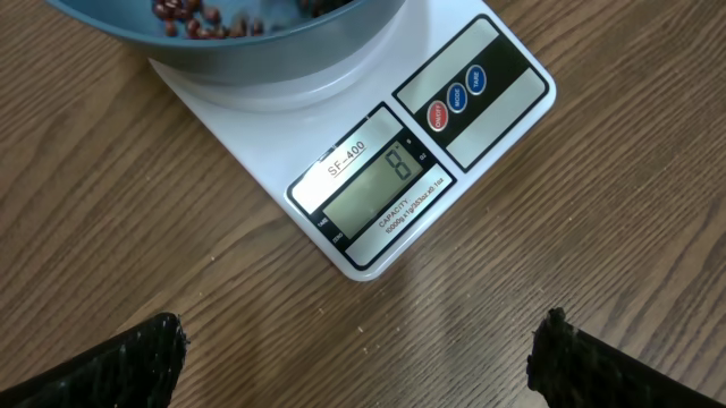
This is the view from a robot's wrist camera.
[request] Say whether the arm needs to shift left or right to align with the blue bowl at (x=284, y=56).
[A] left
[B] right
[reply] A
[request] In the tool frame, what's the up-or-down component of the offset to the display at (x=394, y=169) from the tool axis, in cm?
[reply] 0.7 centimetres up
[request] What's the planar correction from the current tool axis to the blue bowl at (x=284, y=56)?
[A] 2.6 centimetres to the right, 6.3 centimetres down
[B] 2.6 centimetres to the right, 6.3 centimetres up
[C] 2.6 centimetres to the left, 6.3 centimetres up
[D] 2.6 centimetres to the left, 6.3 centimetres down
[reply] C
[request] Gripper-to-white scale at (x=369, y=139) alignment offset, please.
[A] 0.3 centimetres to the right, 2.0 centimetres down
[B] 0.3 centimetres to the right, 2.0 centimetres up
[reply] B
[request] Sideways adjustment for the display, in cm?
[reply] 1.5 centimetres to the right
